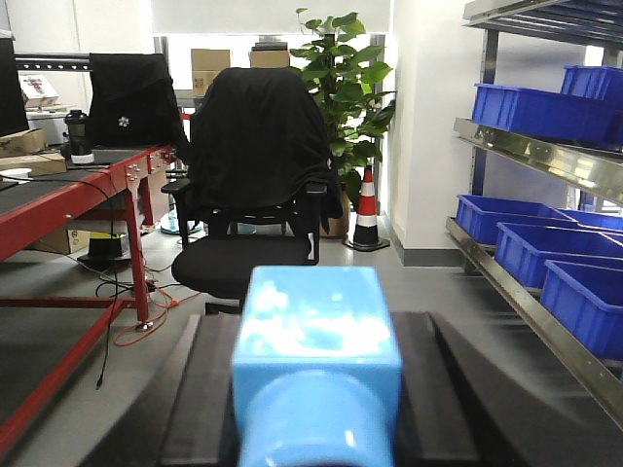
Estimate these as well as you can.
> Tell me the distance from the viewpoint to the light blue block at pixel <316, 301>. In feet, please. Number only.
0.3
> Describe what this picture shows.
A gripper with a light blue object in front of it faces a workspace with a black office chair, a red table, a leafy plant and metal shelves of blue bins.
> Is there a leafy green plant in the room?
Yes, there is.
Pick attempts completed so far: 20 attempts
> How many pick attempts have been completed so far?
20 attempts
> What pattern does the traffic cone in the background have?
Red and white bands
